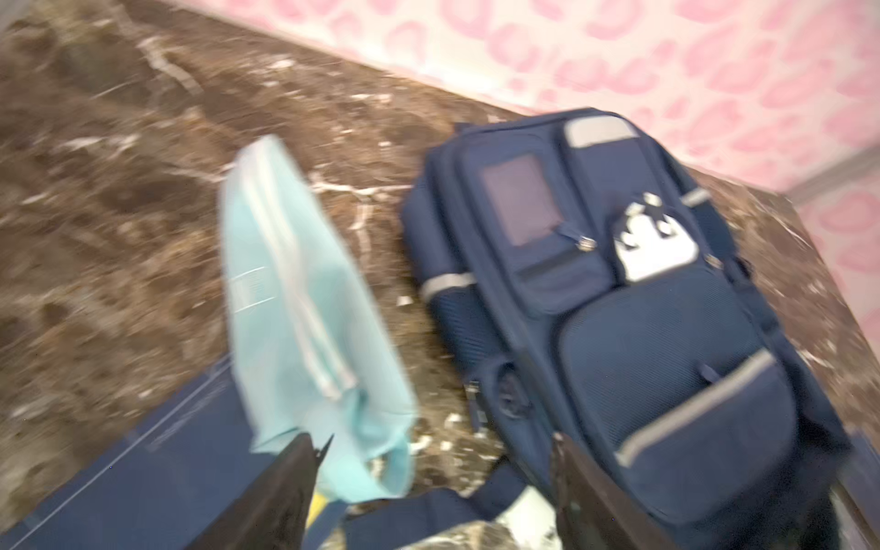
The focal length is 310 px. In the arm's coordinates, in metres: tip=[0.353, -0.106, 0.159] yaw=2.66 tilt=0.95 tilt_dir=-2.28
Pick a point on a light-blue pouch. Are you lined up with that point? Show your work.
Light-blue pouch: at (305, 304)
Going straight down, the gripper lands at: (374, 444)
Offset right in the picture ≈ -0.051 m
Offset up in the picture ≈ 0.080 m
Picture right, in the arm's axes = (cos(yaw), sin(yaw)) = (cos(2.66), sin(2.66)) = (-0.886, 0.463)
Picture up, in the arm's axes = (-sin(yaw), cos(yaw)) = (-0.463, -0.886)
Move = offset right · picture right + offset up · picture up = -0.051 · (-0.886, 0.463) + 0.080 · (-0.463, -0.886) = (0.008, -0.094) m
Target = tip + move = (0.353, -0.106) + (0.008, -0.094) = (0.361, -0.200) m
Length of the move = √(0.008² + (-0.094)²) = 0.094 m
Lined up (within 0.02 m)? 0.094 ≥ 0.02, so no
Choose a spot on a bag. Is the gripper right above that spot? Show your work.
Bag: at (618, 309)
Going straight down, the gripper lands at: (374, 444)
Offset right in the picture ≈ 0.216 m
Offset up in the picture ≈ 0.098 m
Picture right, in the arm's axes = (cos(yaw), sin(yaw)) = (cos(2.66), sin(2.66)) = (-0.886, 0.463)
Picture up, in the arm's axes = (-sin(yaw), cos(yaw)) = (-0.463, -0.886)
Move = offset right · picture right + offset up · picture up = 0.216 · (-0.886, 0.463) + 0.098 · (-0.463, -0.886) = (-0.237, 0.013) m
Target = tip + move = (0.353, -0.106) + (-0.237, 0.013) = (0.116, -0.093) m
Length of the move = √((-0.237)² + 0.013²) = 0.237 m
Lined up (within 0.02 m)? 0.237 ≥ 0.02, so no
